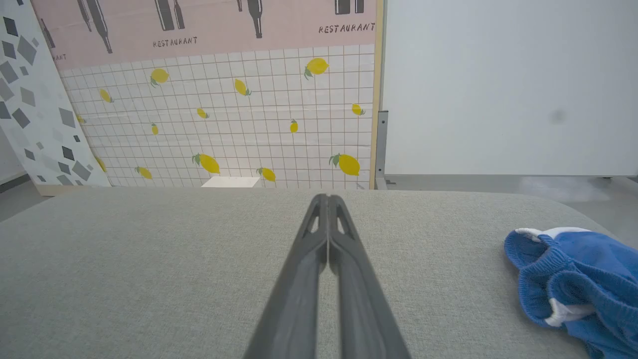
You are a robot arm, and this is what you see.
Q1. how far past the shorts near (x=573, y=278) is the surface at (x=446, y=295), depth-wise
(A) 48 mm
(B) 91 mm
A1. A

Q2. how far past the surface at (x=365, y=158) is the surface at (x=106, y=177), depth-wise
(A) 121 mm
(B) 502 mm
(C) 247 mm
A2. C

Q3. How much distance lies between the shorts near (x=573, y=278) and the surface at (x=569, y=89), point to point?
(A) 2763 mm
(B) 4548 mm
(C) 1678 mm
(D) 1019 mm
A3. D

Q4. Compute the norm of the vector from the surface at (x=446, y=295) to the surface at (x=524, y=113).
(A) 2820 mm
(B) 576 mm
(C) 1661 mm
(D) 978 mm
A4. D

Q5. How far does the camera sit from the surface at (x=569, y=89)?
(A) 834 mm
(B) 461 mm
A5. A

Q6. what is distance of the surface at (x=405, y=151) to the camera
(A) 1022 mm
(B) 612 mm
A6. A

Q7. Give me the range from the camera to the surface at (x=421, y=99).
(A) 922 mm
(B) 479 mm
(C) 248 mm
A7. A

